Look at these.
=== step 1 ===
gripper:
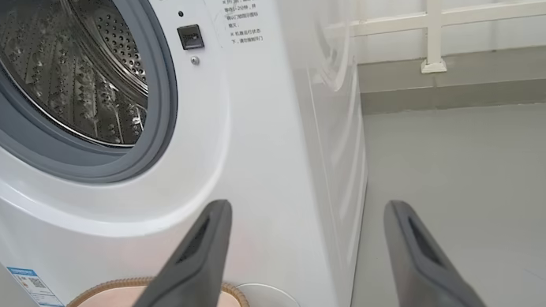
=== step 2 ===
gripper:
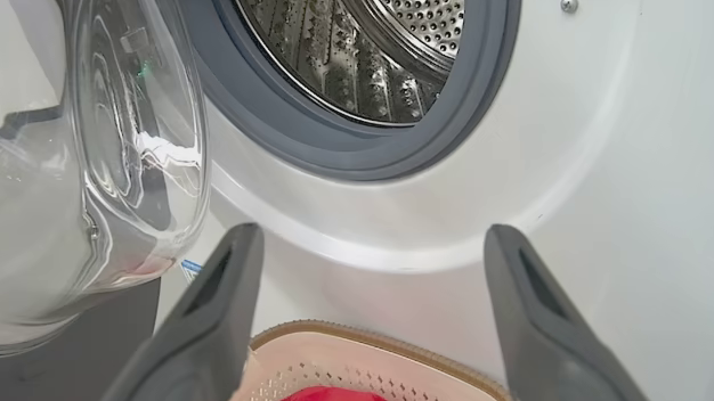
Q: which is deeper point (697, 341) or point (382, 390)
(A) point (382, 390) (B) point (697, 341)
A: A
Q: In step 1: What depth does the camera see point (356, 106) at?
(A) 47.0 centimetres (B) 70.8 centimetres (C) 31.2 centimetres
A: B
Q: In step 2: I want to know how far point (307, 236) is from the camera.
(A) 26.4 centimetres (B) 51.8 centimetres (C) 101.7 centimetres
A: B
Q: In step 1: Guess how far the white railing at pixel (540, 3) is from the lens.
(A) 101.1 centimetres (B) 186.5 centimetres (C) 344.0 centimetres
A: A
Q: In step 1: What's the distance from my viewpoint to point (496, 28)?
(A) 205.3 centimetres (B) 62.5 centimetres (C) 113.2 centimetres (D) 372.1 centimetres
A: C
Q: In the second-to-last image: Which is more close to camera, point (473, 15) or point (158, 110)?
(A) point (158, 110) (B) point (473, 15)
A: A
